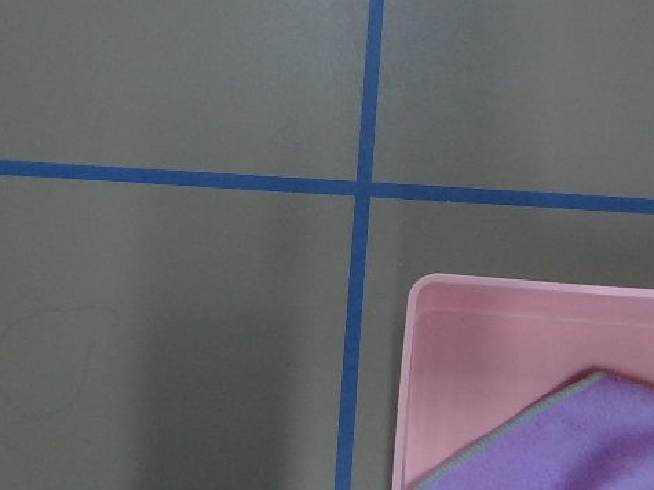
Question: Give me the direct distance from the spot at pixel (581, 452) to the spot at pixel (160, 105). Report lengths in centimetres. Number only.
Answer: 35.3

Question: Depth check: is the spot at pixel (218, 403) in front of the spot at pixel (467, 291) from the camera's point of view? Answer yes or no.
Answer: no

Question: the depth at the spot at pixel (581, 452), in centimetres? Number only.
Answer: 38.2

Question: The spot at pixel (398, 90) — depth, in centimetres? Number only.
Answer: 43.1

Question: Determine whether the spot at pixel (554, 43) is located at a distance greater than 20 centimetres from the camera. Answer yes or no.
Answer: yes

Question: Can you estimate how far the spot at pixel (467, 291) is from the spot at pixel (398, 90), in centimetres? Number only.
Answer: 16.5

